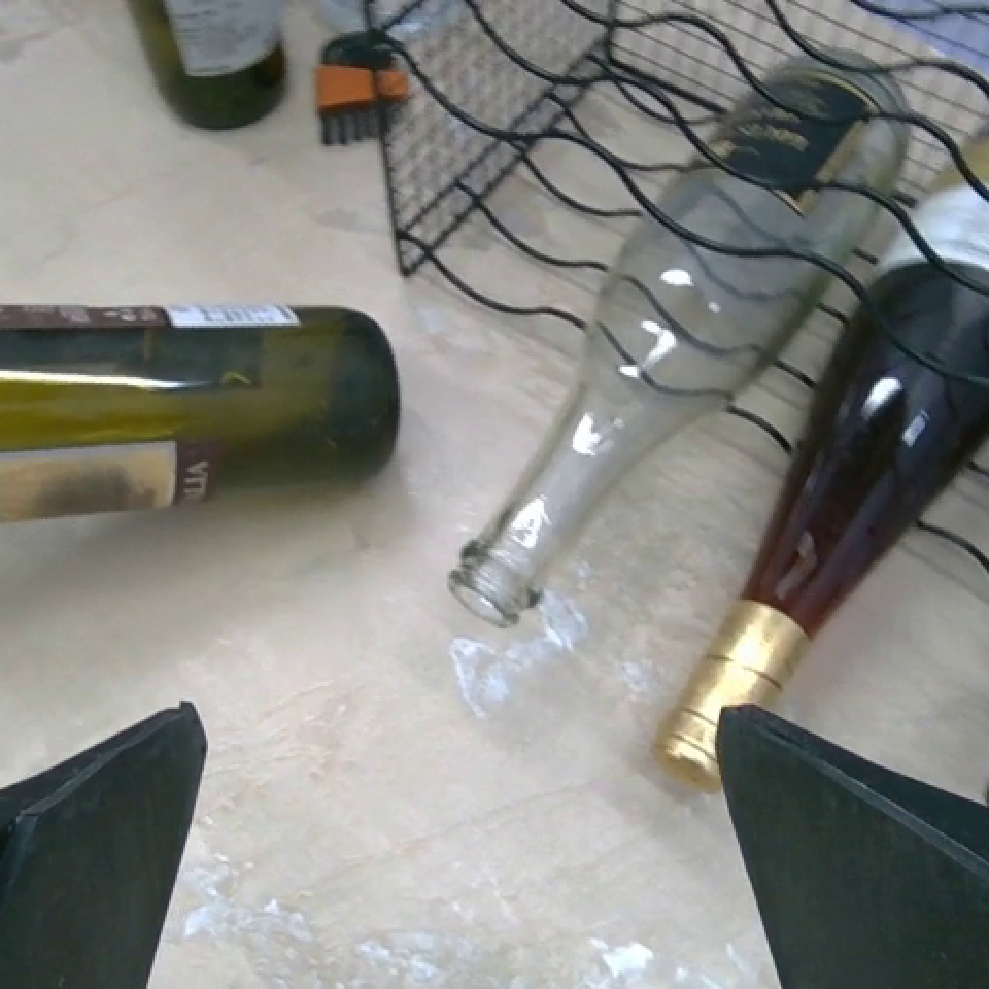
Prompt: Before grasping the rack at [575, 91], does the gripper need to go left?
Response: No

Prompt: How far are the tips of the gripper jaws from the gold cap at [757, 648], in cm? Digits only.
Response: 18.9

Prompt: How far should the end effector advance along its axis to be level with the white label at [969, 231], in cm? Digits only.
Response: 24.6

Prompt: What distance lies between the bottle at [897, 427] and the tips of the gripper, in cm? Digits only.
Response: 25.0

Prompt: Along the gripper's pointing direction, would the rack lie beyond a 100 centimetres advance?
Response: No

